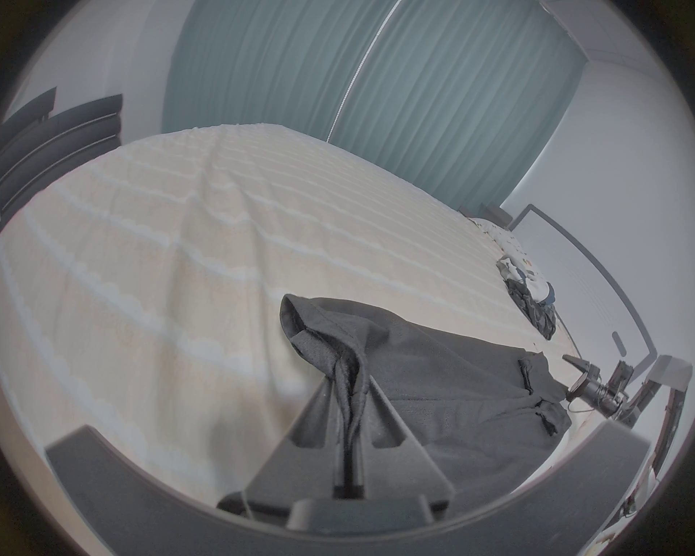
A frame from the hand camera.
Prompt: What's the camera depth reading for the spot at 299,121 (metres)?
Response: Approx. 1.141 metres.

Prompt: closest to cam between the spot at 180,239 and the spot at 479,184?
Response: The spot at 180,239.

Prompt: The spot at 241,417 or the spot at 309,129: which one is nearer the camera?
Response: The spot at 241,417.

Prompt: Camera distance of the spot at 471,341 (metres)?
Response: Approx. 0.229 metres.

Prompt: Would you say the spot at 341,289 sits under 0.095 metres away from the camera? (yes/no)
Response: No.

Prompt: How far are the spot at 180,239 and the spot at 471,341 from each other (metres)?
Response: Approx. 0.372 metres.

Prompt: What distance is there between the spot at 341,289 and the spot at 299,121 (metres)?
Response: Approx. 1.560 metres.

Prompt: The spot at 479,184 and the spot at 309,129: distance (metres)?
Response: Approx. 1.552 metres.

